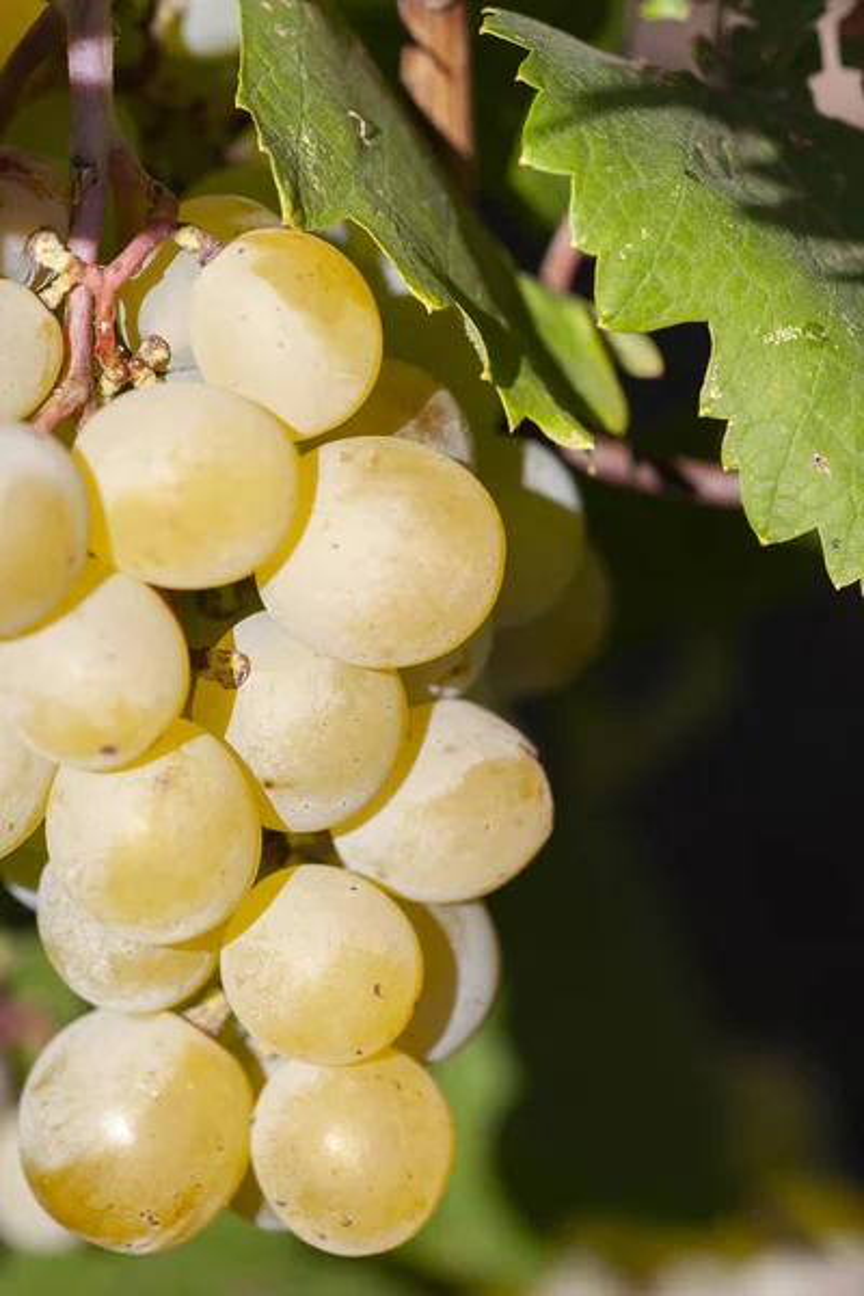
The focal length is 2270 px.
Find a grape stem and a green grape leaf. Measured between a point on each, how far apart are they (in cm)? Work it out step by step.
Grape stem: pixel (657, 474), depth ≈ 20.1 cm
Green grape leaf: pixel (577, 351), depth ≈ 19.9 cm
Difference across the image ≈ 1.3 cm
Depth difference = 20.1 - 19.9 = 0.2 cm
Total distance = √(difference across the image² + depth difference²) = √(1.3² + 0.2²) = 1.3 cm
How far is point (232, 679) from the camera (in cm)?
16.0
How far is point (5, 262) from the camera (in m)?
0.16
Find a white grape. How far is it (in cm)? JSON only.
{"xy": [385, 554], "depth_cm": 15.5}
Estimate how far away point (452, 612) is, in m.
0.16
